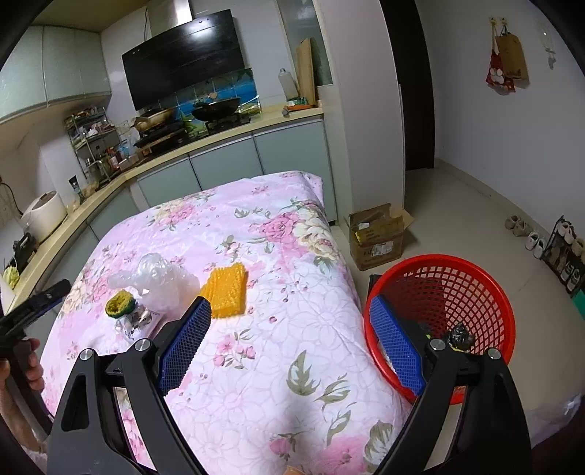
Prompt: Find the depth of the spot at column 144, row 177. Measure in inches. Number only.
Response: 41.5

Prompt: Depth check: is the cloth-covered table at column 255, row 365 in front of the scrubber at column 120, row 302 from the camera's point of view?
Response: Yes.

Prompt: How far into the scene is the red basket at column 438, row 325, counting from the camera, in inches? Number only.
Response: 12.0

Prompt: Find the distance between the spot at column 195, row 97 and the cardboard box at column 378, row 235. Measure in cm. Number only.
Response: 152.8

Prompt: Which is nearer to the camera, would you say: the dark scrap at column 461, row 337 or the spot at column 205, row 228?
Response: dark scrap at column 461, row 337

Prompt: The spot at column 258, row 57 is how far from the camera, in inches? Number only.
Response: 47.0

